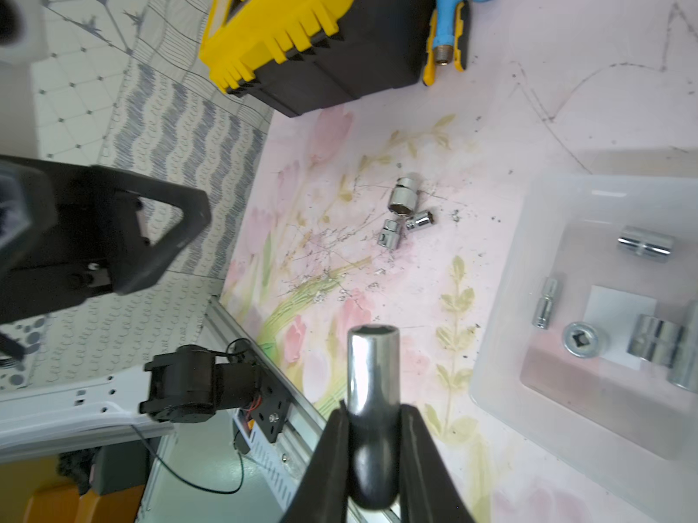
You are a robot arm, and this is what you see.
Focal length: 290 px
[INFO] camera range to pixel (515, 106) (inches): 10.6
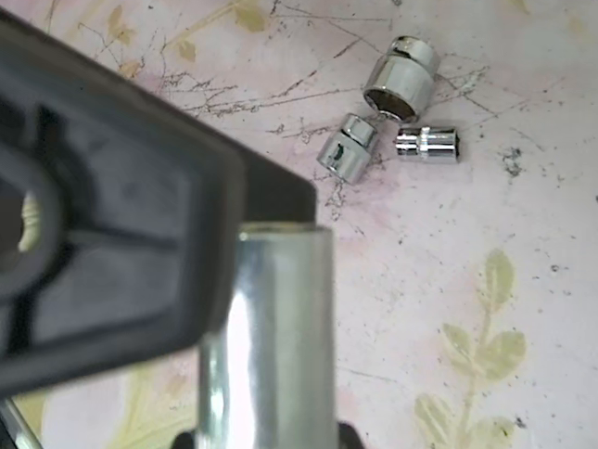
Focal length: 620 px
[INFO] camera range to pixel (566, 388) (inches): 11.0
